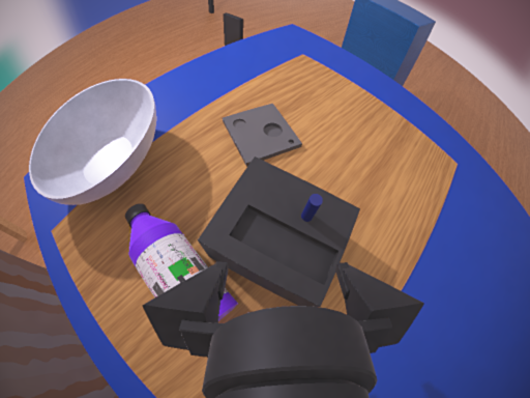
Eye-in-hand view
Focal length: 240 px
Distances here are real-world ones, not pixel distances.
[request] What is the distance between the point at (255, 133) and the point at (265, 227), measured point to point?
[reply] 177 mm.
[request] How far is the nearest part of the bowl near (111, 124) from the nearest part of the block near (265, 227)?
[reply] 124 mm.
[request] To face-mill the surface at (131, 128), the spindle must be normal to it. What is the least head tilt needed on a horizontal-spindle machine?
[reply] 57°.
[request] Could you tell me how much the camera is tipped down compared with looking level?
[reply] 63°.
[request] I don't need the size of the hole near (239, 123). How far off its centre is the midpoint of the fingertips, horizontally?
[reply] 248 mm.
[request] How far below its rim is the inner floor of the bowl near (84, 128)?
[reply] 76 mm.
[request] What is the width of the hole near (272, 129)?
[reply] 30 mm.
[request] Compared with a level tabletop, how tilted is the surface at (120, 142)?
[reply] 1°.
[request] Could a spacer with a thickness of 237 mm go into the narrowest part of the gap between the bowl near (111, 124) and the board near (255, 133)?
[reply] No.
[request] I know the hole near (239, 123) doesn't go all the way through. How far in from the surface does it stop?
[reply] 4 mm.
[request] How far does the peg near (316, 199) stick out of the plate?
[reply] 37 mm.
